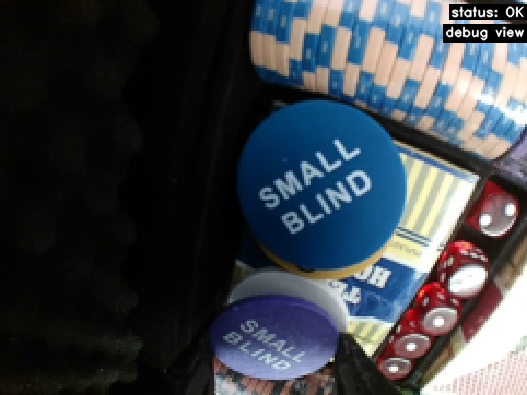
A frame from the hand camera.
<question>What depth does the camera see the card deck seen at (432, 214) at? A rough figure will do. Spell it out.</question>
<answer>seventy-two millimetres</answer>
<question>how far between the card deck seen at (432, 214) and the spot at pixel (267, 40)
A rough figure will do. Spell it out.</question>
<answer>sixty-six millimetres</answer>
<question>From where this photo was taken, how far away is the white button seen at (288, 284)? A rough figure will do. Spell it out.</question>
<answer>ninety-one millimetres</answer>
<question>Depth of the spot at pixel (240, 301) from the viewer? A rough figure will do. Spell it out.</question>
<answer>eighty-five millimetres</answer>
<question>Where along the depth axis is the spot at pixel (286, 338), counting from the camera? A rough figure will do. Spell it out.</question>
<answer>eighty-seven millimetres</answer>
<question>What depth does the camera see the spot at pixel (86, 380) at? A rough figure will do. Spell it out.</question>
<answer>seventy-eight millimetres</answer>
